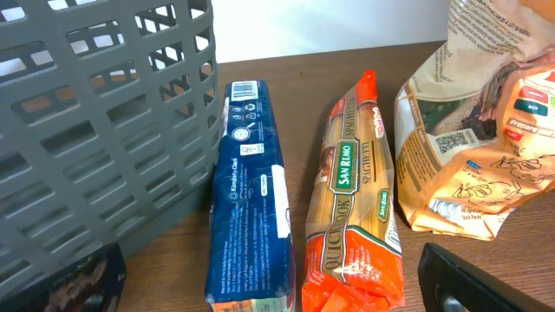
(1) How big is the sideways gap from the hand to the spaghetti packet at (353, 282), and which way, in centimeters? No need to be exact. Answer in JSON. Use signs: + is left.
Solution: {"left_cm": -5}
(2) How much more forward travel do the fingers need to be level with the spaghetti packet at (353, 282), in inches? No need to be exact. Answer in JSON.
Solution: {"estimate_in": 2}
